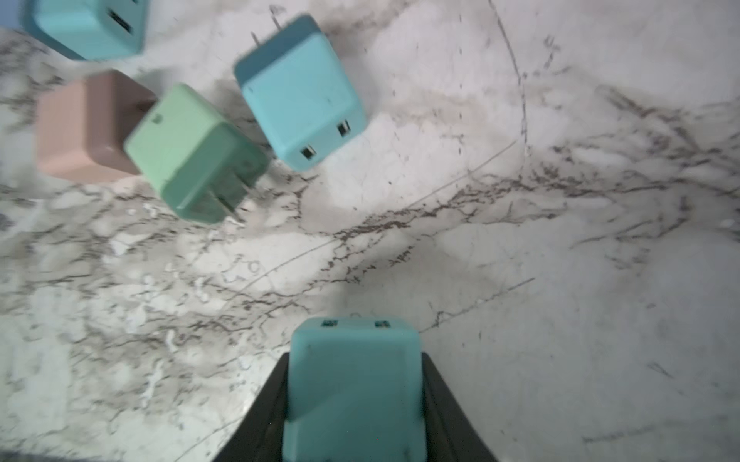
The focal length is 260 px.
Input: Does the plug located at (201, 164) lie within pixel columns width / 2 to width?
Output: No
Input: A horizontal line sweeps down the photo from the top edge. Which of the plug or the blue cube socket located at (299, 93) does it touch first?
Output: The blue cube socket
